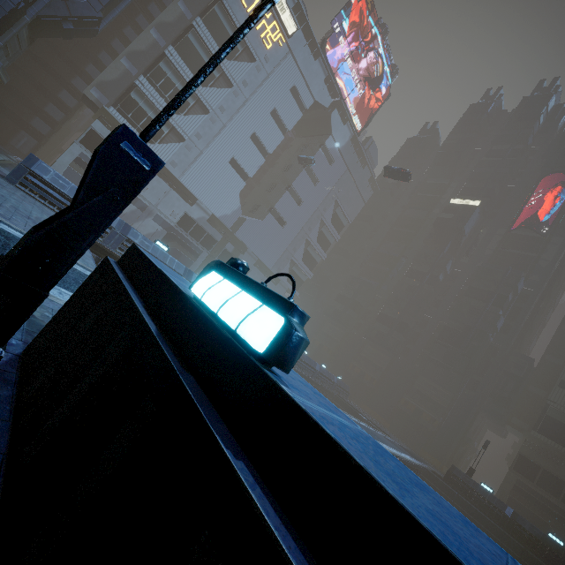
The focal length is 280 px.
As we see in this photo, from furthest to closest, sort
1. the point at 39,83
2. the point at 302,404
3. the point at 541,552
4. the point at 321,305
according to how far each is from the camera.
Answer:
the point at 321,305
the point at 39,83
the point at 541,552
the point at 302,404

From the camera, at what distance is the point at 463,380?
47875mm

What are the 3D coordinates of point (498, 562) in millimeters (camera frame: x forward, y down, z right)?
(1157, 1148, 884)

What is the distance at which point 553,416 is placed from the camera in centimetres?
4106

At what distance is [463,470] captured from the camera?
55.5 m

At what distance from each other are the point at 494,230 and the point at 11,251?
2950 inches

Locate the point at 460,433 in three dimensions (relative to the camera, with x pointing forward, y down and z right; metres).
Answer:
(45.47, 24.37, 28.63)

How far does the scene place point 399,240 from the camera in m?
70.8

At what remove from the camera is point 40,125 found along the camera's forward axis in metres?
43.7

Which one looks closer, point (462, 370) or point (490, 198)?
point (462, 370)

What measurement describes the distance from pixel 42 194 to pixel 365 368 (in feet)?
185

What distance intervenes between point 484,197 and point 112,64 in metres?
72.1

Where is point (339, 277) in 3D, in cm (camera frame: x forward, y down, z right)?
(7606, -131, 1533)

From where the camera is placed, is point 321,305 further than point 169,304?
Yes

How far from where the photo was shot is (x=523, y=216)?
57.3 meters

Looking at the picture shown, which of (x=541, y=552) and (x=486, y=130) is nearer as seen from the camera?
(x=541, y=552)

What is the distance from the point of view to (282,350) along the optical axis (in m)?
1.62

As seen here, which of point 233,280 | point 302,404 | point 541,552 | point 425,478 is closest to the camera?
point 302,404

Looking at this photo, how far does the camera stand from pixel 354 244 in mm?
75562

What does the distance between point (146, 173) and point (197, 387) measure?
9.03 feet

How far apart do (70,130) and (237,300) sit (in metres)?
86.9

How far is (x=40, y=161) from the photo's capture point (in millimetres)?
16328

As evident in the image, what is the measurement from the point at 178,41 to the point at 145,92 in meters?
10.1
